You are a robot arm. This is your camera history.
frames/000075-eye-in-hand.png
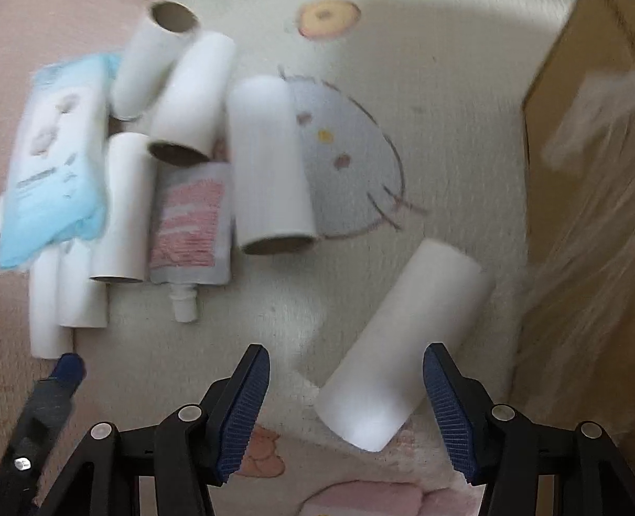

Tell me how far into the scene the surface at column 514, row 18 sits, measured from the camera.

18.1 cm.

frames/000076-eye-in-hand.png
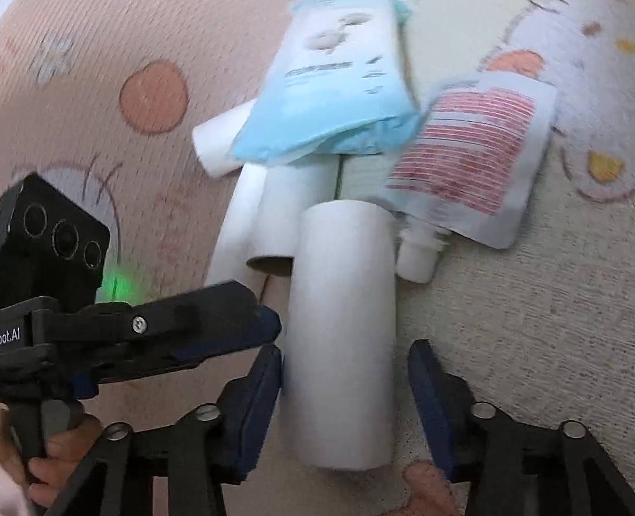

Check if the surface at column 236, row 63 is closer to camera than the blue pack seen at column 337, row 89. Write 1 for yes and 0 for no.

0

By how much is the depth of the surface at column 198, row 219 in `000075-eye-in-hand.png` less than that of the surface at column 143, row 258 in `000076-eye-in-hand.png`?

6.7 cm.

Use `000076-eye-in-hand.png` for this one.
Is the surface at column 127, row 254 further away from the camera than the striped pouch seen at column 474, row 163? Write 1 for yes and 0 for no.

1

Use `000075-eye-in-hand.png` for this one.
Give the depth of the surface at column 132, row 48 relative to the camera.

16.0 cm.

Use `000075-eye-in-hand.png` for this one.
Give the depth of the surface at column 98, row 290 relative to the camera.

19.3 cm.

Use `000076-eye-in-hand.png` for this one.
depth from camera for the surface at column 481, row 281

11.4 cm.

